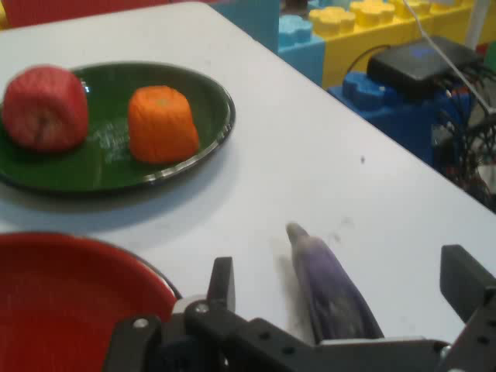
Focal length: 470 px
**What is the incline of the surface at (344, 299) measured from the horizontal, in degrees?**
7

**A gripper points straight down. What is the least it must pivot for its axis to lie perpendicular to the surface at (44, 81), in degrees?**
6

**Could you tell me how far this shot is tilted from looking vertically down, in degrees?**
51

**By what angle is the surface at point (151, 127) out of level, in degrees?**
78

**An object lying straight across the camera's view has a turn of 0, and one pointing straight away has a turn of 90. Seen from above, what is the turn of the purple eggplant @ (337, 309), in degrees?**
71

